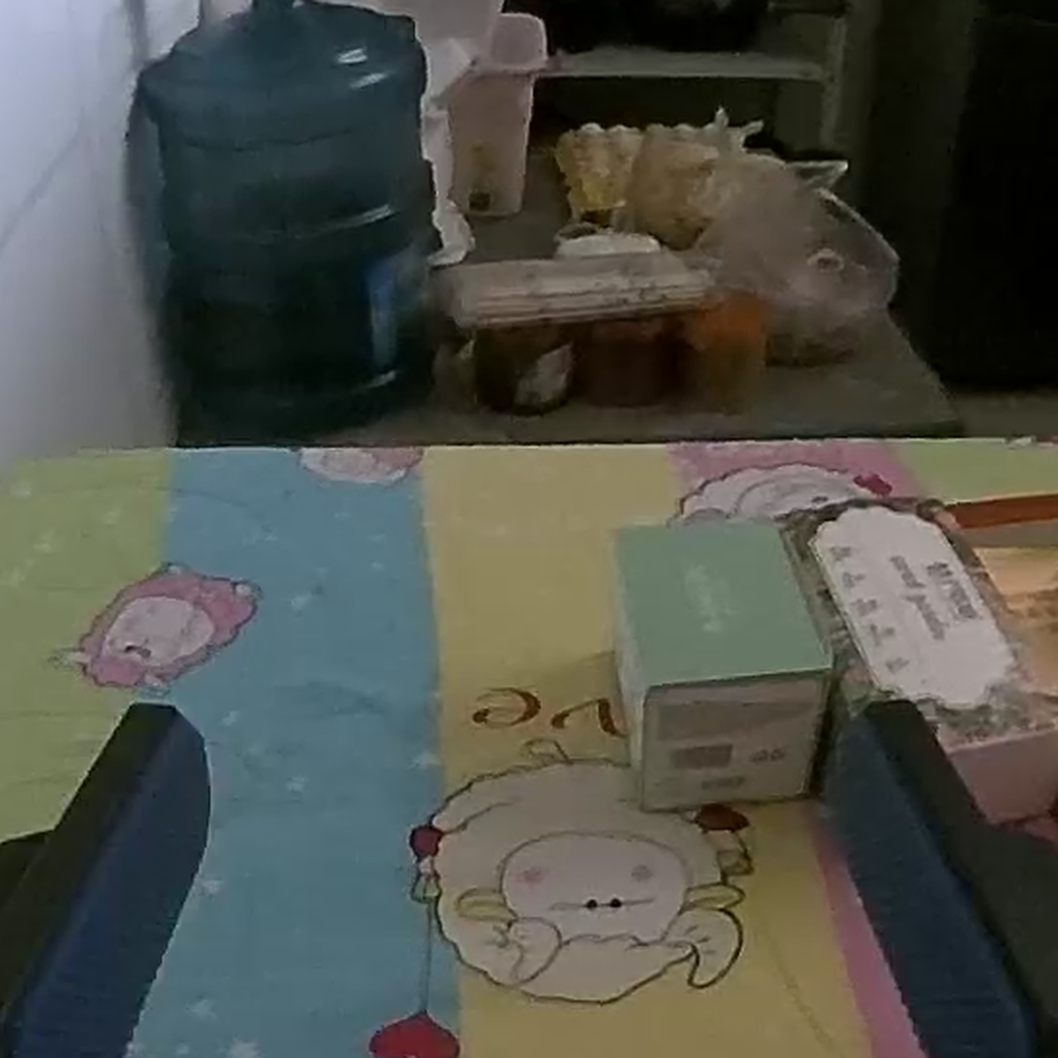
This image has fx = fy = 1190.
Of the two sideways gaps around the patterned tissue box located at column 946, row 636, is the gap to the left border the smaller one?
no
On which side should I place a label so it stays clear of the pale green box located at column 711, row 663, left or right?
left
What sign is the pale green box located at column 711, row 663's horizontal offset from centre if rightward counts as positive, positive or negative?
positive
